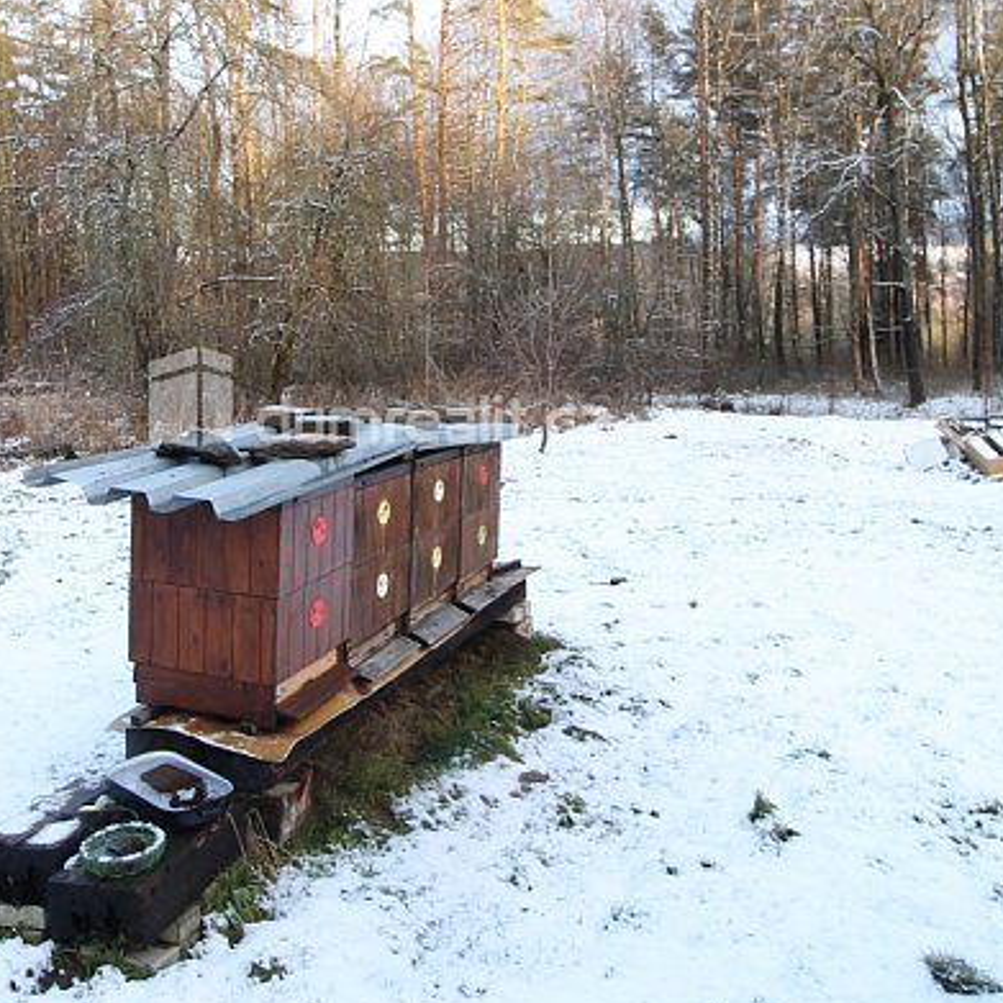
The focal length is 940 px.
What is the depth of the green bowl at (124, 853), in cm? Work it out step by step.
Opposite edges: (70, 861), (167, 844)
True span ≈ 28.0 cm
Apparent span = √((167 - 70)² + (861 - 844)²) = 98 px
Distance from the camera = focal length × true span / apparent span = 940 × 28.0 / 98 = 268.6 cm
